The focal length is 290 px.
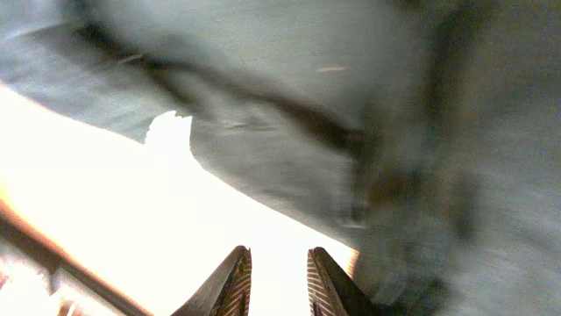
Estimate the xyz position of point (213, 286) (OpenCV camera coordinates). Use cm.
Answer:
(-1.5, 2.9, 6.4)

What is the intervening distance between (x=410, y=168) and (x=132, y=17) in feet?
0.465

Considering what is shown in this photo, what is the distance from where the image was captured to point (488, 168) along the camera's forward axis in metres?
0.108

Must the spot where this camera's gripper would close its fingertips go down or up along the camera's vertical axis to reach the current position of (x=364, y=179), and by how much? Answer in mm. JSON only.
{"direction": "up", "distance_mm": 24}

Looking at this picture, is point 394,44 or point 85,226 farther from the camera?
point 85,226

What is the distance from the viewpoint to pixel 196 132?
157mm

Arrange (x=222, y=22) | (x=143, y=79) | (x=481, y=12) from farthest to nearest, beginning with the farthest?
(x=143, y=79) > (x=222, y=22) > (x=481, y=12)

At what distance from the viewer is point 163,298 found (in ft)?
0.927

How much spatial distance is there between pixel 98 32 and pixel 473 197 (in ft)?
0.614

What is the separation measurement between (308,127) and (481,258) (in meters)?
0.100

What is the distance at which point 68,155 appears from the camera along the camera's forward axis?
8.66 inches

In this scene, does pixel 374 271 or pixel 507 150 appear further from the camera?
pixel 374 271

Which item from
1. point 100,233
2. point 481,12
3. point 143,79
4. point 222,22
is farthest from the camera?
point 100,233

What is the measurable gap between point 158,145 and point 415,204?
5.79 inches

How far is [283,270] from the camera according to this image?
19.3cm

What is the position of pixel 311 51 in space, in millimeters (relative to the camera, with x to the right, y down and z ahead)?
(13, -42, 112)

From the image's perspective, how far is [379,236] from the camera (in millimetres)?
144

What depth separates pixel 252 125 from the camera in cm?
14.1

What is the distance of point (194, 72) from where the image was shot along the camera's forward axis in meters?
0.135

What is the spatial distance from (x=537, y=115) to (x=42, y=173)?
334 mm

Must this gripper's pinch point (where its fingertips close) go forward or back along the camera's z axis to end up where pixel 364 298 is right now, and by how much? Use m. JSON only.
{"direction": "back", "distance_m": 0.035}

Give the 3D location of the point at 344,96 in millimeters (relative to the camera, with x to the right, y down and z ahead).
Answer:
(28, -25, 119)

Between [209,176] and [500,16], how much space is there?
150 millimetres

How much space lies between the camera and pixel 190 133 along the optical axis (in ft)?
0.523

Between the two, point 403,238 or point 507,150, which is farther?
point 403,238

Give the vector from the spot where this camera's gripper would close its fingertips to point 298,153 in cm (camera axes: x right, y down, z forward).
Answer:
(1.0, -3.7, 4.7)

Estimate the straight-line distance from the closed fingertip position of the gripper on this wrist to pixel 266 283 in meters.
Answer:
0.126
